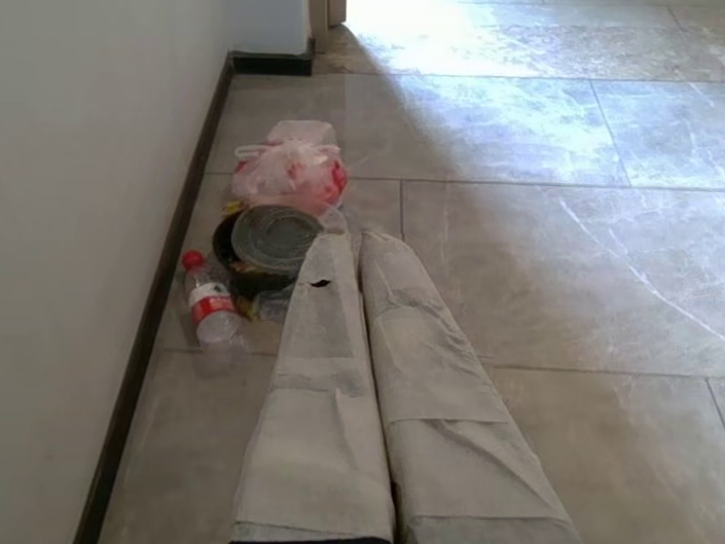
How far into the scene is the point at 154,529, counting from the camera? ~754 mm
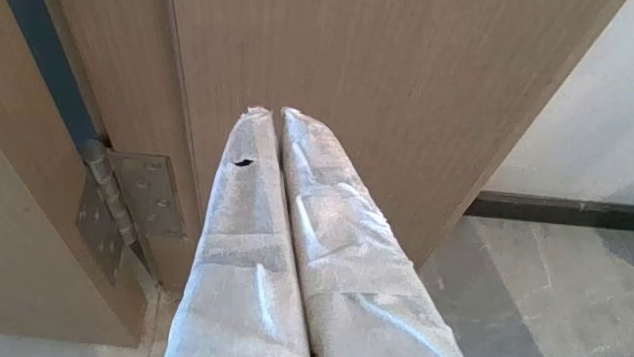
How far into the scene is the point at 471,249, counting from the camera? ~795 mm
